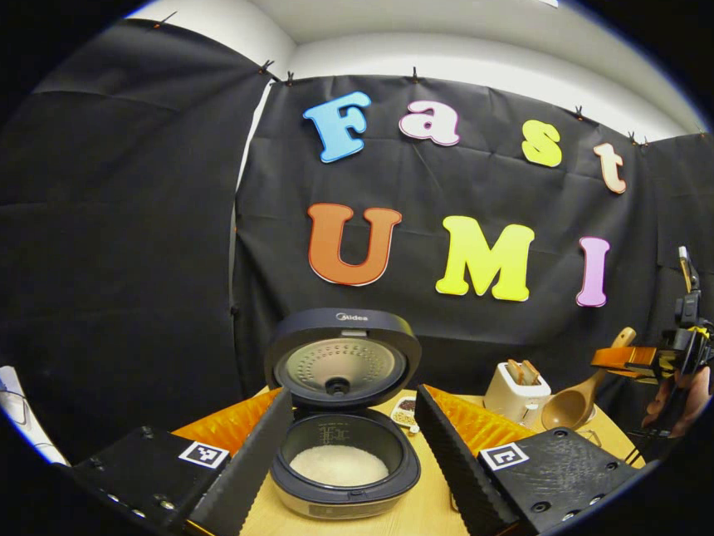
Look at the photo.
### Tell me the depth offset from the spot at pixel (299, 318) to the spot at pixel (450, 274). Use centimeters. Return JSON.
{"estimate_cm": 51.7}

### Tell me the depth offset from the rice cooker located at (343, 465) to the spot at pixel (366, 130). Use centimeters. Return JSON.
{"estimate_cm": 52.7}

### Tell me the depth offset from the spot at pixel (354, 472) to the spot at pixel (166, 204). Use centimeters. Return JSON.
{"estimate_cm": 27.9}

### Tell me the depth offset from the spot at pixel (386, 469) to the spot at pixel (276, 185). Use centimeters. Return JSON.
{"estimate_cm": 56.1}

